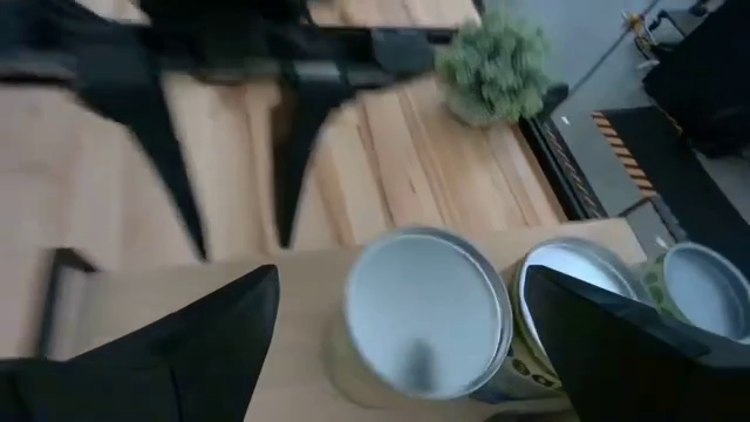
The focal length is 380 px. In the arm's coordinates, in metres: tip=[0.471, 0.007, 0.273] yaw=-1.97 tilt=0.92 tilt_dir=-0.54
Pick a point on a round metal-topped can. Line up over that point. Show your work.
Round metal-topped can: at (424, 319)
Where the gripper would land: (347, 364)
Gap right in the picture ≈ 0.018 m
Gap up in the picture ≈ 0.001 m
Picture right, in the arm's axes = (cos(yaw), sin(yaw)) = (cos(-1.97), sin(-1.97)) = (-0.389, -0.921)
Picture up, in the arm's axes = (-sin(yaw), cos(yaw)) = (0.921, -0.389)
Move = gap right * picture right + gap up * picture up = 0.018 * (-0.389, -0.921) + 0.001 * (0.921, -0.389) = (-0.006, -0.017) m
Goal = tip + move = (0.471, 0.007) + (-0.006, -0.017) = (0.465, -0.010) m
Distance to move = sqrt((-0.006)^2 + (-0.017)^2) = 0.018 m
Lined up before the move (within 0.02 m)? 0.018 < 0.02, so yes
